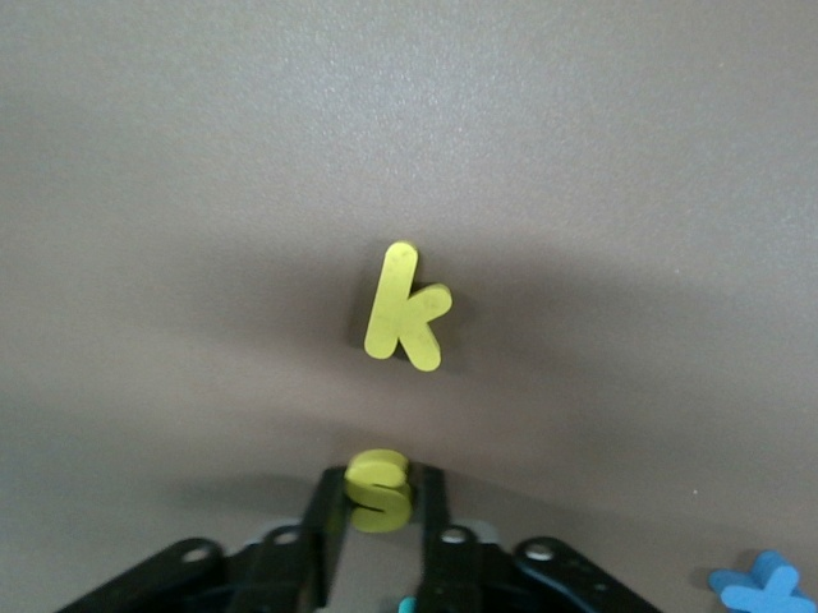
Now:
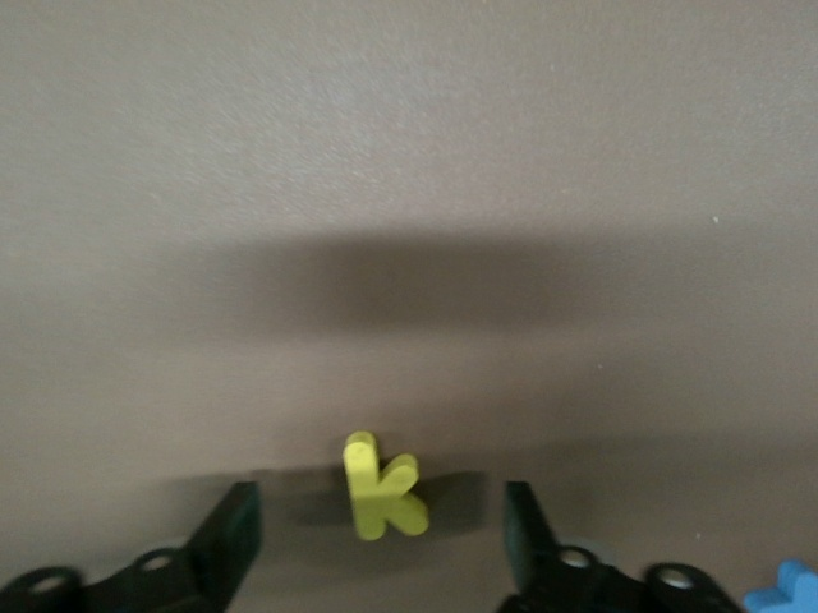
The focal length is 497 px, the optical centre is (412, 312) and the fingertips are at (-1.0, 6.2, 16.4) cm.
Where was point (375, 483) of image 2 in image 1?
[405, 299]
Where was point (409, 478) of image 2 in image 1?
[441, 306]
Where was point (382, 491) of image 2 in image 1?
[411, 308]
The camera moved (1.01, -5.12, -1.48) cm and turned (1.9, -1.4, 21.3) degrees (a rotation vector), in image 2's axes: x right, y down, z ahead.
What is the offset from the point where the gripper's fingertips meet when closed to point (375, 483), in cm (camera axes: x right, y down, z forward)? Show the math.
Match in image 1: (405, 299)
Lens distortion: small
Without the rotation = (405, 299) rotated by (-1.9, 1.4, -21.3) degrees = (416, 316)
Shift in y = 316 - 483 = -167 px
Pixels from centre = 316 - 312 = 4 px
Depth = (focal length * move down - pixels from centre * move ahead) / shift = (497 * (-5.12) - 4 * (-1.48)) / (-167) = (-2544.64 - (-5.92)) / (-167) = -2538.72 / (-167) = 15.2 cm
Right of the camera = (x - centre x) * depth / focal length = (375 - 412) * 15.2 / 497 = -1.1 cm
Down from the camera = (y - centre y) * depth / focal length = (483 - 312) * 15.2 / 497 = 5.2 cm
Offset = (right, down, depth) - fingertips = (-1.1, 5.2, 15.2) - (-1.0, 6.2, 16.4) = (-0.1, -1.0, -1.2) cm
Would the fingertips close on that exact spot? maybe
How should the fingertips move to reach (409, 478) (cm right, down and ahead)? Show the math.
Match in image 1: (441, 306)
Lens distortion: small
Without the rotation = (441, 306) rotated by (-1.9, 1.4, -21.3) degrees = (452, 310)
Shift in y = 310 - 478 = -168 px
Pixels from centre = 310 - 312 = -2 px
Depth = (focal length * move down - pixels from centre * move ahead) / shift = (497 * (-5.12) - (-2) * (-1.48)) / (-168) = (-2544.64 - 2.96) / (-168) = -2547.6 / (-168) = 15.2 cm
Right of the camera = (x - centre x) * depth / focal length = (409 - 412) * 15.2 / 497 = -0.1 cm
Down from the camera = (y - centre y) * depth / focal length = (478 - 312) * 15.2 / 497 = 5.1 cm
Offset = (right, down, depth) - fingertips = (-0.1, 5.1, 15.2) - (-1.0, 6.2, 16.4) = (0.9, -1.1, -1.2) cm
Would the fingertips close on that exact spot? maybe
